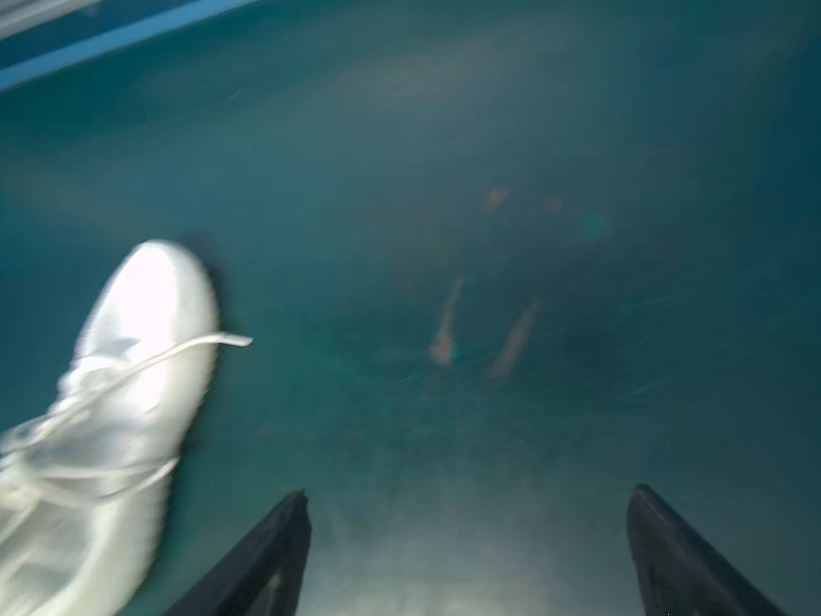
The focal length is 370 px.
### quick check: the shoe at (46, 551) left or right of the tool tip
left

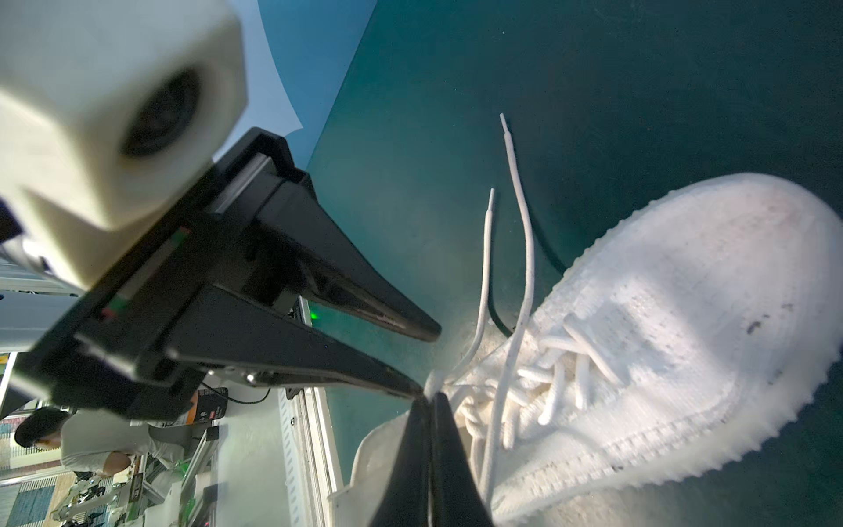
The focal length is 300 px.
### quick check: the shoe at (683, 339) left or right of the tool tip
right

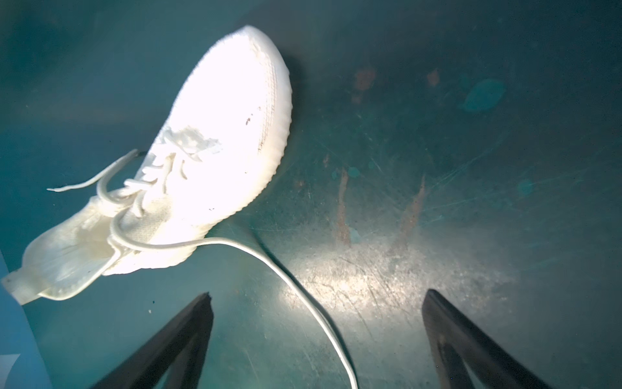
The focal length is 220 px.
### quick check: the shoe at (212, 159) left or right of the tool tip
left

